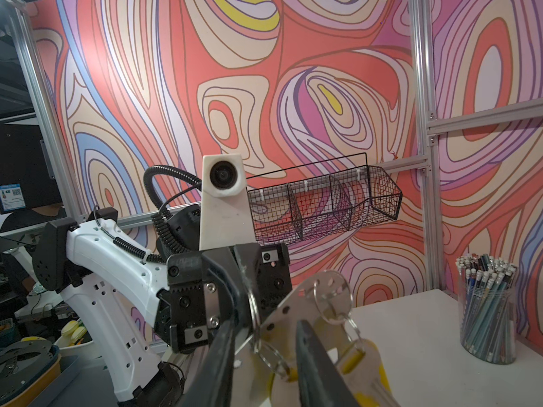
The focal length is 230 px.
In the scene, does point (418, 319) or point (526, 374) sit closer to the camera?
point (526, 374)

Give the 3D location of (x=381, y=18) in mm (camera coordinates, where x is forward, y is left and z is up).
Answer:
(649, -307, 484)

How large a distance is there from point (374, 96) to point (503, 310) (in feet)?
1.806

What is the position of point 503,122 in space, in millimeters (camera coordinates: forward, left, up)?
(480, -467, 154)

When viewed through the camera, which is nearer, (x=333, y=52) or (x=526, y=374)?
(x=526, y=374)

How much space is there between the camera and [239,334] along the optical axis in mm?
108

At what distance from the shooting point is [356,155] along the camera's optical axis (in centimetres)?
68.8

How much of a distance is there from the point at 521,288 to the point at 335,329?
0.685 meters

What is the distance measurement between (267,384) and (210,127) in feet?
2.082

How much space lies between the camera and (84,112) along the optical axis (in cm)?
60.7

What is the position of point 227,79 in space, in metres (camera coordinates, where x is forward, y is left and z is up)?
(0.629, 0.125, 0.323)

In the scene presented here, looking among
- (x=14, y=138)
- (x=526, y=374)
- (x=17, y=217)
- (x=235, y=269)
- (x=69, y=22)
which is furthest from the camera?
(x=17, y=217)

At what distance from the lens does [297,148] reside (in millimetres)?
671

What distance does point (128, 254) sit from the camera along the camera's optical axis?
0.316 meters

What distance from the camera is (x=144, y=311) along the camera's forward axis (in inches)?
11.06

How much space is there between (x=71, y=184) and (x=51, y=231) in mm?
420

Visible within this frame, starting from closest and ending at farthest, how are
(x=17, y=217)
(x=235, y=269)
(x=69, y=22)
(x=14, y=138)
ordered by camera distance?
(x=235, y=269)
(x=69, y=22)
(x=14, y=138)
(x=17, y=217)

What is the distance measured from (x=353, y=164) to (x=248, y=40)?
0.441 metres

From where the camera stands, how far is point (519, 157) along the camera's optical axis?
0.496m

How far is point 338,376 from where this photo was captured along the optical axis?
0.065m

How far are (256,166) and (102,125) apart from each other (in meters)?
0.442

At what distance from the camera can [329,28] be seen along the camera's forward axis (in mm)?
638

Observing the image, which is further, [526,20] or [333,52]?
[333,52]
